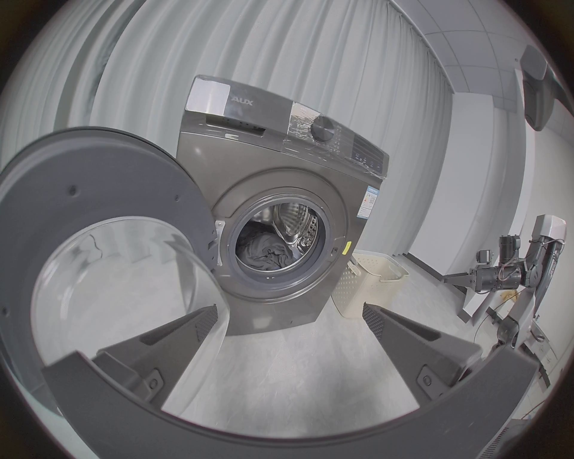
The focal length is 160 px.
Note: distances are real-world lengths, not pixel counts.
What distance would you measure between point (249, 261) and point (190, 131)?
468 millimetres

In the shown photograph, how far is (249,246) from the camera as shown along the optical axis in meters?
0.623

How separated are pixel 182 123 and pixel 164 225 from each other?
0.214m

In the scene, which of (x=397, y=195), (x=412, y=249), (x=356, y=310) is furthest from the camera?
(x=412, y=249)

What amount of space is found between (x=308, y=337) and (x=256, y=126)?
33.52 inches

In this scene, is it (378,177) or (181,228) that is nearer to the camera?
(181,228)

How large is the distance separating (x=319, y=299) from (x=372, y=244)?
4.085 feet

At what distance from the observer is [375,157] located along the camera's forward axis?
1.361 feet

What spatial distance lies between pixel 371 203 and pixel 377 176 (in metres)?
0.095

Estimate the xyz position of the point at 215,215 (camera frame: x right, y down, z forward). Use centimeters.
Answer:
(-16.4, -3.1, 34.5)

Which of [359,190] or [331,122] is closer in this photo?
[331,122]

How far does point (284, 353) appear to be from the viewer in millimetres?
561

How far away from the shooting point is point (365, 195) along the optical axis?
1.538 ft

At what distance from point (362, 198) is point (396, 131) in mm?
1186

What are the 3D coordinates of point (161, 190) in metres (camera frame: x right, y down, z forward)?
(-0.146, -0.045, 0.151)

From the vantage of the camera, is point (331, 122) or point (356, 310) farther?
point (356, 310)

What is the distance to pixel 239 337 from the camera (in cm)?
58.0

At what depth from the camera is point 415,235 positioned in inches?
77.59

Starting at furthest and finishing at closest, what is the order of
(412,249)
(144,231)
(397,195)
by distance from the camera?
(412,249) → (397,195) → (144,231)

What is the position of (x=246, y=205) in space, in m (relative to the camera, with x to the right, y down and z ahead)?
(-0.093, -0.055, 0.362)

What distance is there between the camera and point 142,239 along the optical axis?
14.3 centimetres

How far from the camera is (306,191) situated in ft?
1.314

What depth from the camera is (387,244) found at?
170.2 centimetres
